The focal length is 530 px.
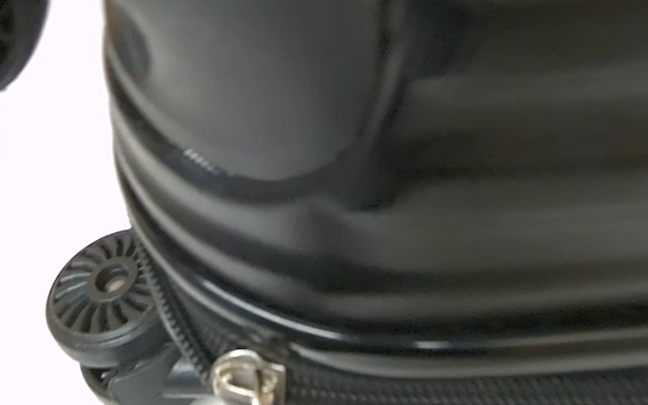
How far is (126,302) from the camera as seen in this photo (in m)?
0.152

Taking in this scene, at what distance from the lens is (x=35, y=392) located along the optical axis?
0.199 m

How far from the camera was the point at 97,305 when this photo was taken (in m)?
0.151

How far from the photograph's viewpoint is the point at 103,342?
0.145 metres

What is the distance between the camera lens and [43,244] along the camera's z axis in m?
0.241
